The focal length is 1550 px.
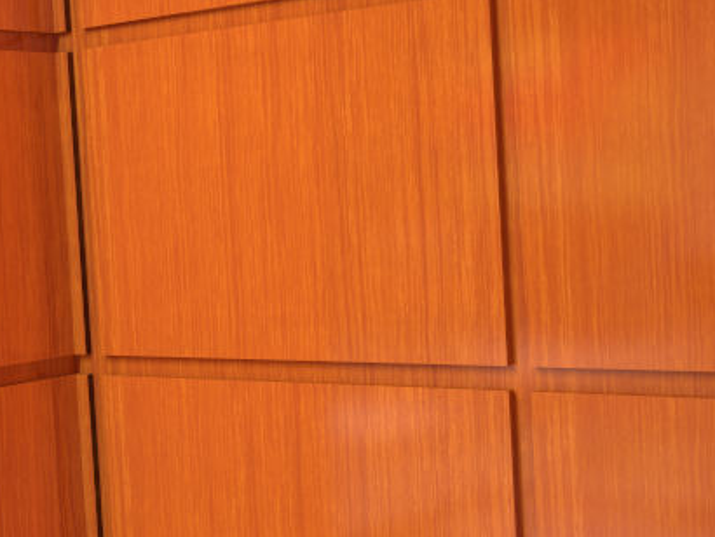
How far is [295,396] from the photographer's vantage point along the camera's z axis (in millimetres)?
3436

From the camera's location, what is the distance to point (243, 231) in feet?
11.4

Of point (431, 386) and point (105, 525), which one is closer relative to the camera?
point (431, 386)

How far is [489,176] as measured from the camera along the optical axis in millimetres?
3117

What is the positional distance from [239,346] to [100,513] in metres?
0.68

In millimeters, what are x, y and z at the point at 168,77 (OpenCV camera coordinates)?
(-441, -445, 3581)

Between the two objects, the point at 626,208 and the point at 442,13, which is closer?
the point at 626,208

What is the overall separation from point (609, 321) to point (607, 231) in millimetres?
173

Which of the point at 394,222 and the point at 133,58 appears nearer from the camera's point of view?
the point at 394,222

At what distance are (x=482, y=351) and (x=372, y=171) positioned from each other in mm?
449

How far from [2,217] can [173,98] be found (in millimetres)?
501

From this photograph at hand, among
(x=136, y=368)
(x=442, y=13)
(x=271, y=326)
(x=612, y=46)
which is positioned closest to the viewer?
(x=612, y=46)

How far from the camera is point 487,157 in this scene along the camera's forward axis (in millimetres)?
3116

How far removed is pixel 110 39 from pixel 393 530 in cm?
136

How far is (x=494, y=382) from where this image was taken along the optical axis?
317 centimetres

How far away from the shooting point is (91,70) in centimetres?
372

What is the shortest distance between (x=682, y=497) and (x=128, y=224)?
1.48 m

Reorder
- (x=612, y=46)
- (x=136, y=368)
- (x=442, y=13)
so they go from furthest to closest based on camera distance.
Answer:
(x=136, y=368) > (x=442, y=13) > (x=612, y=46)

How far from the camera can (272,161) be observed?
135 inches

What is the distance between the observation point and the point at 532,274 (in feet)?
10.1

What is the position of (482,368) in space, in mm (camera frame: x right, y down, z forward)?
(253, 205, 3182)

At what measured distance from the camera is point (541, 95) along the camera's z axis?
304 cm

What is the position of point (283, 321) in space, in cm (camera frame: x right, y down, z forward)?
(-17, 12, 344)
